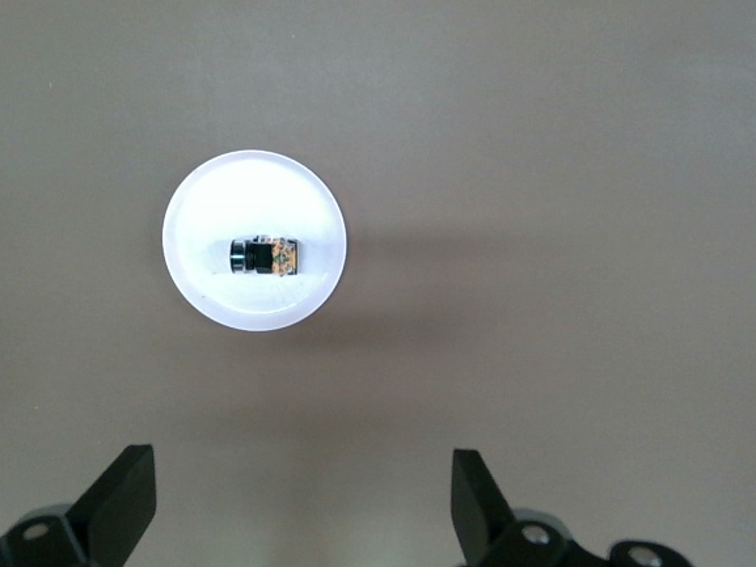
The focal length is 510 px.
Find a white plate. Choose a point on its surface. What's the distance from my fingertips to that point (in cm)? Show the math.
Where the fingertips would meet: pixel (307, 461), depth ≈ 16.4 cm
White plate: pixel (243, 195), depth ≈ 51.1 cm
Ahead = object depth - fingertip depth = 51.1 - 16.4 = 34.7 cm
Right of the fingertips ≈ -8.8 cm
Down from the fingertips ≈ -14.2 cm
Distance = √(ahead² + right² + down²) = √(34.7² + (-8.8)² + (-14.2)²) = 38.5 cm
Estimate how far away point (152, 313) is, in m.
0.54
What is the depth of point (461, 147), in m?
0.51
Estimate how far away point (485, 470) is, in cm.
13.3
